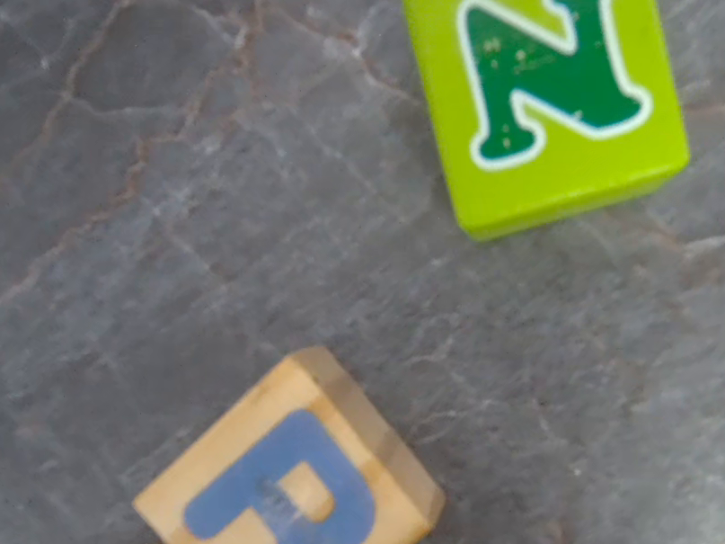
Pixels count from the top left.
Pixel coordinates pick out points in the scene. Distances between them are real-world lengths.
The estimated distance from the point at x=357, y=145 to the point at x=386, y=526 is 52 mm.
The estimated distance from the point at x=225, y=13 to the point at x=517, y=151 is 52 mm.
The estimated distance from the point at x=643, y=369 to the point at x=262, y=391 is 55 mm.
